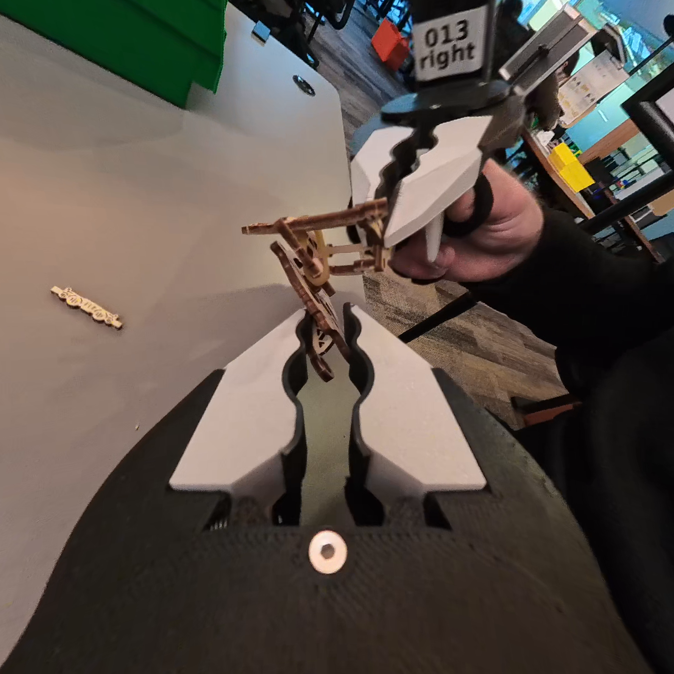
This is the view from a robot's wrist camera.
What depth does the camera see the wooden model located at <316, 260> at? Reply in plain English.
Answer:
Around 121 millimetres.
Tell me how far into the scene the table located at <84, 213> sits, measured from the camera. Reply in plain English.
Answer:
That's 169 millimetres.
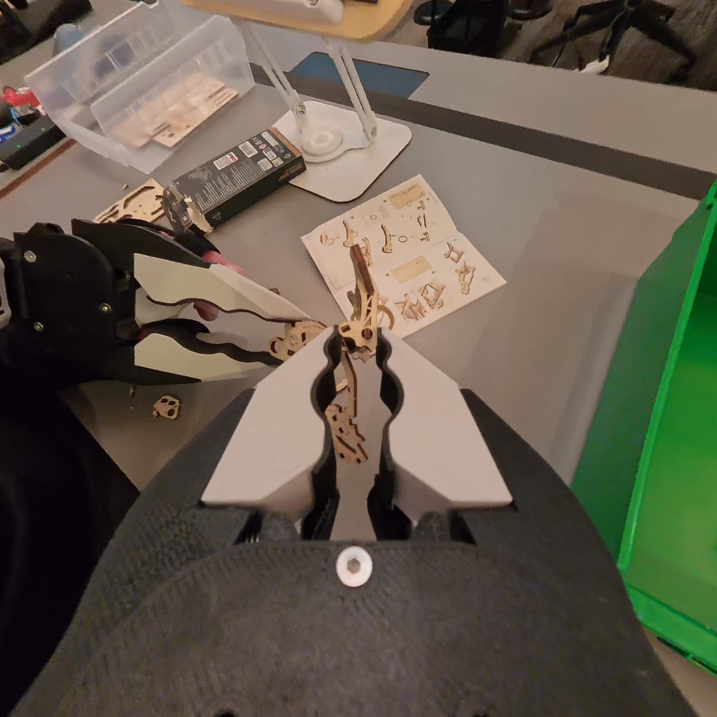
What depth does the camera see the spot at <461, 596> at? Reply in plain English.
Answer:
Around 46 millimetres.
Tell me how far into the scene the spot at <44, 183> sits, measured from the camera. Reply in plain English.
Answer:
That's 526 millimetres.
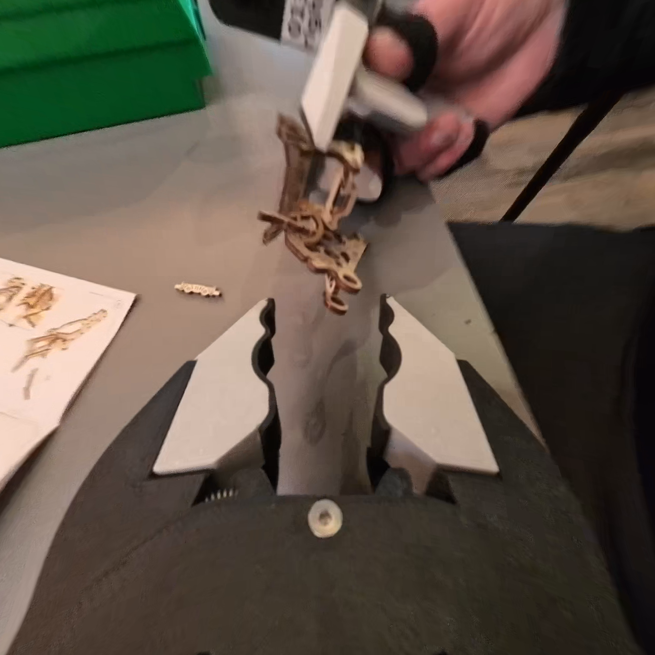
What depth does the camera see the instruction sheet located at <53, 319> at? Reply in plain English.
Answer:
Around 184 millimetres.
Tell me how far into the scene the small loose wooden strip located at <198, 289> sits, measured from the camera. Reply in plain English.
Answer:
That's 188 millimetres.
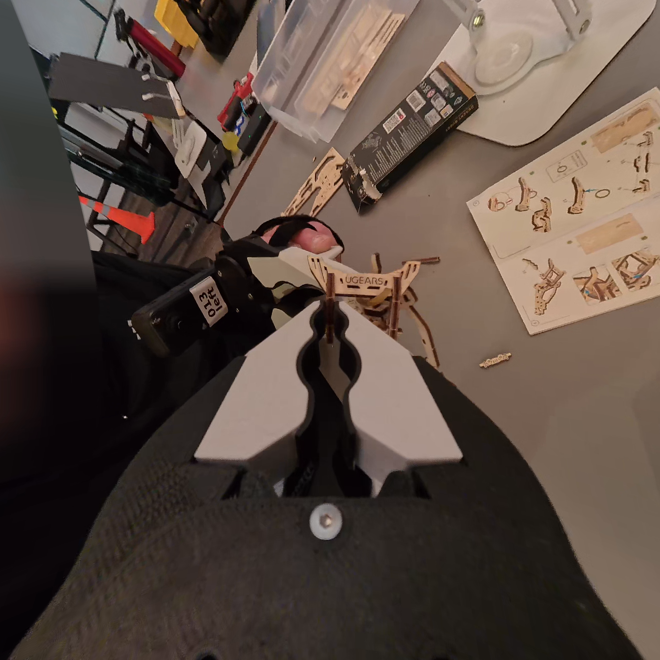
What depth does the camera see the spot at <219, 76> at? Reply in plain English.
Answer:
Around 978 millimetres.
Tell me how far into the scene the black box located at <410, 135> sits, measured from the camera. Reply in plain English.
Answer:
That's 393 millimetres.
